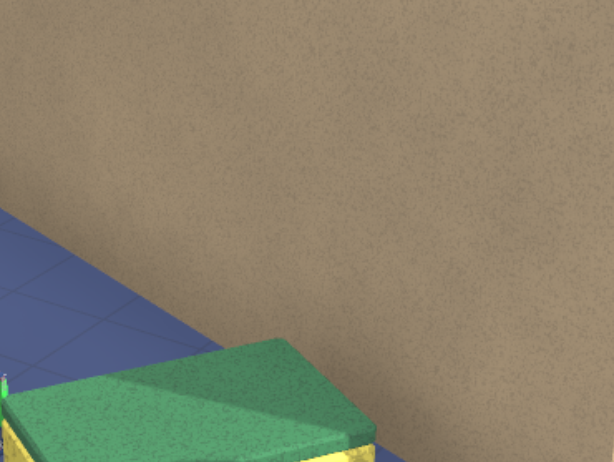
**Not the pixel distance, the real one: how far is the spot at pixel <419, 191> from the sponge at <185, 456>? I need it in mm.**
98 mm.

**Let me know the depth of the sponge at <185, 456>. I need it in mm.**
465 mm.

**How far do you reckon the spot at pixel <357, 72> is from the spot at pixel <365, 208>? I need it in mm.**
40 mm.

**Is the spot at pixel <102, 133> nearer to the camera than the spot at pixel <365, 208>, or the other way round?**
The spot at pixel <365, 208>.

